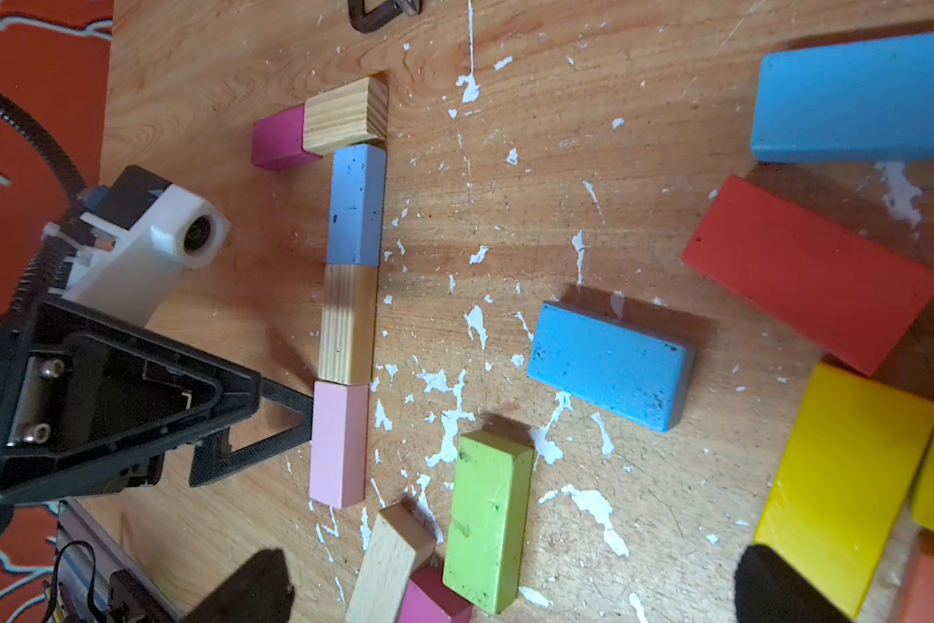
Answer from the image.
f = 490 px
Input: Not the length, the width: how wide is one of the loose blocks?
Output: Approx. 2.9 cm
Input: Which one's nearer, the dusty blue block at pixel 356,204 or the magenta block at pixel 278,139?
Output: The dusty blue block
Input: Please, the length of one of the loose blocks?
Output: Approx. 5.9 cm
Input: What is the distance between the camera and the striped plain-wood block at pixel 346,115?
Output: Approx. 27.2 cm
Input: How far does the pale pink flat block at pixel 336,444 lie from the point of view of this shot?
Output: Approx. 25.9 cm
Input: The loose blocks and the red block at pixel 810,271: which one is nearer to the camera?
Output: The red block
